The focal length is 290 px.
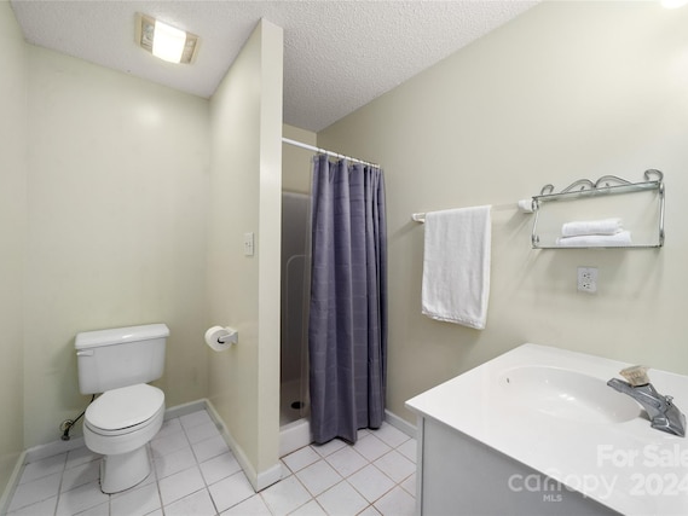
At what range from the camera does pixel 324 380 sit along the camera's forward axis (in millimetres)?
1745

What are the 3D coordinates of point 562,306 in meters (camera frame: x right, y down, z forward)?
(0.94, 0.21, 1.29)

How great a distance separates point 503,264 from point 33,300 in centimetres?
257

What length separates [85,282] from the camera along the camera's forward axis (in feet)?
5.68

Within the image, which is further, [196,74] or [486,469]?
[196,74]

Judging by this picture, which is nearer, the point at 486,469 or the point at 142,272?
the point at 486,469

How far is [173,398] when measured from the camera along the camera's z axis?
6.79 ft

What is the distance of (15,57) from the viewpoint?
4.55 ft

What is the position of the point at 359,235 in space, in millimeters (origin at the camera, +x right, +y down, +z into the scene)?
(96, -148, 1865)

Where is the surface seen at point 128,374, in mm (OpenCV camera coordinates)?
(-1297, 697, 1698)

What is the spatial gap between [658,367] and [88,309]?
9.15 feet

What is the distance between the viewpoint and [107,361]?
5.36 feet

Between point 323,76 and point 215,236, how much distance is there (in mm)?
1294

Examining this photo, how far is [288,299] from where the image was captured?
87.1 inches

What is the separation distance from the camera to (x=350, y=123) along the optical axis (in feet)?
7.85

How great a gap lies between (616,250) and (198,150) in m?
2.48

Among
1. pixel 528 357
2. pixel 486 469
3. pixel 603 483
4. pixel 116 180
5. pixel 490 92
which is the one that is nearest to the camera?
pixel 603 483

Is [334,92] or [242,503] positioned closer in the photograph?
[242,503]

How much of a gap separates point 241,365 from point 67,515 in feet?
3.05

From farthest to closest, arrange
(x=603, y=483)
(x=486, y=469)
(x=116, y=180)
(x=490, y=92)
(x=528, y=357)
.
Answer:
(x=116, y=180)
(x=490, y=92)
(x=528, y=357)
(x=486, y=469)
(x=603, y=483)

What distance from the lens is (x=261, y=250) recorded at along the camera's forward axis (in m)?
1.42

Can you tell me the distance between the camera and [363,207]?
1884 millimetres

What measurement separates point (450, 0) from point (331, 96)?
3.19 feet
